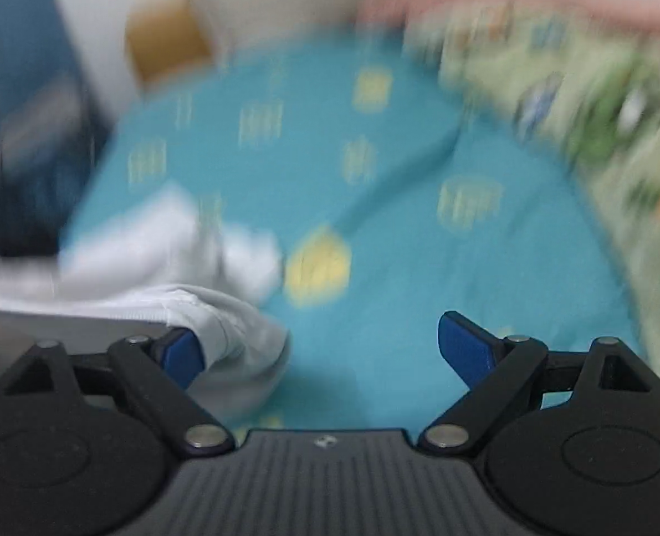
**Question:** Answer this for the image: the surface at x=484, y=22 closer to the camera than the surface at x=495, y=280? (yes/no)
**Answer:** No.

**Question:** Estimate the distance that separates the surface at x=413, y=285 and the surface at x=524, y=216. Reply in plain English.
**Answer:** The distance is about 16.2 cm.

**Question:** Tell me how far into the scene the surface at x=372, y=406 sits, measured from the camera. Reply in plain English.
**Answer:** 29.7 cm or so.

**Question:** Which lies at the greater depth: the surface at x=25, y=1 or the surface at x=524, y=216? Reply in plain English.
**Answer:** It would be the surface at x=25, y=1.

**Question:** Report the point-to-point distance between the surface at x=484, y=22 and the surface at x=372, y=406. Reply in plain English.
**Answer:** I get 61.9 cm.

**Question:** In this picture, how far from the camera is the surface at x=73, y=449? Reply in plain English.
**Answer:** It's 5.0 cm away.

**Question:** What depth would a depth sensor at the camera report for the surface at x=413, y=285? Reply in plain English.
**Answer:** Somewhere near 38.6 cm.

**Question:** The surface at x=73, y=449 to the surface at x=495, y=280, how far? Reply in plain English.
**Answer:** My estimate is 38.5 cm.

